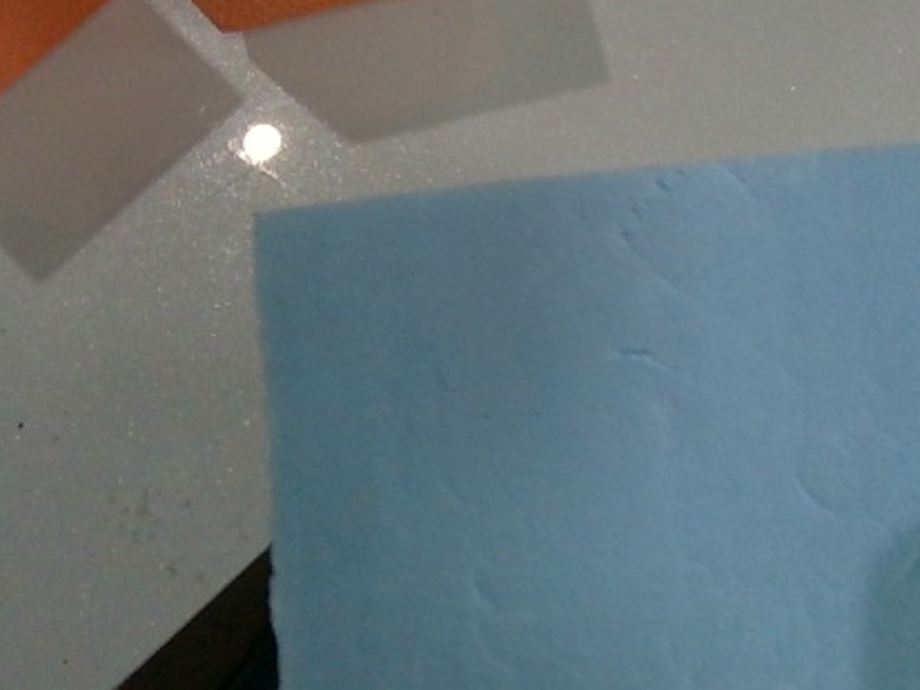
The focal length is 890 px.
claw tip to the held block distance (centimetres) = 3.8
